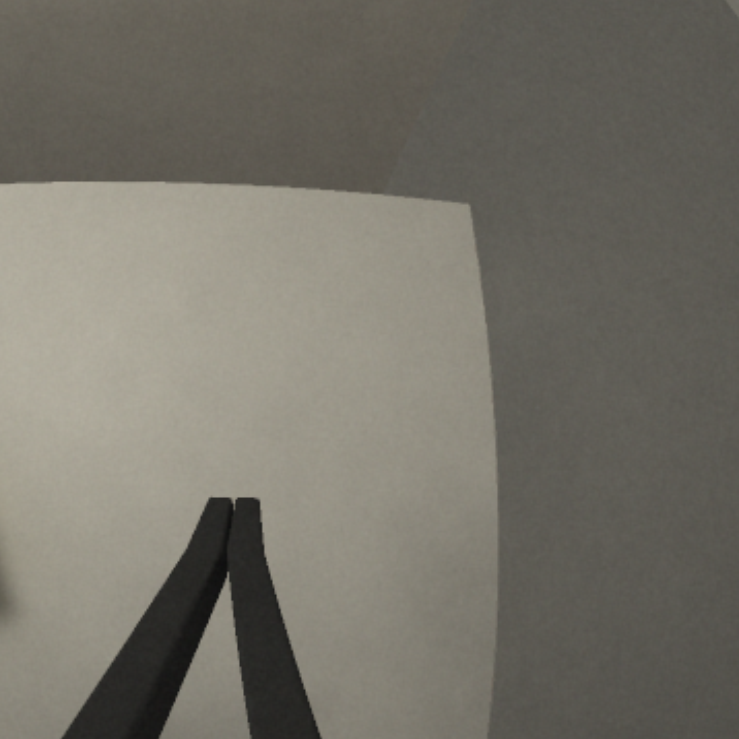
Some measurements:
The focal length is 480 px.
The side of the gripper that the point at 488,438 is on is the right.
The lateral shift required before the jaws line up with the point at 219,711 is 2.7 cm to the left.
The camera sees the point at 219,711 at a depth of 17.1 cm.
